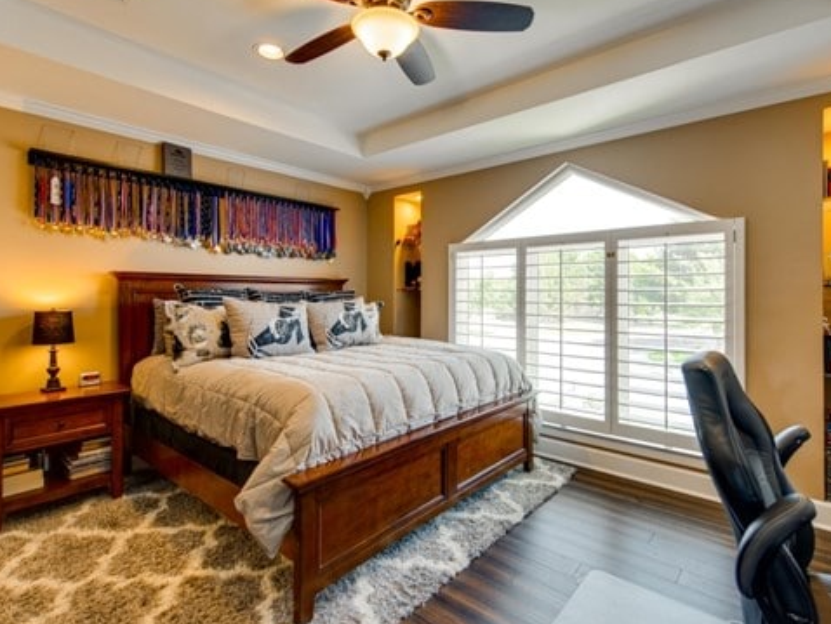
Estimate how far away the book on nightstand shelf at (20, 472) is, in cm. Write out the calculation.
Opposite edges: (23, 453), (23, 492)
True span ≈ 21.7 cm
Span in pixels = 492 - 453 = 39 px
Focal length ≈ 460 px
Depth = focal length * true span / span in pixels = 460 * 21.7 / 39 = 255.9 cm
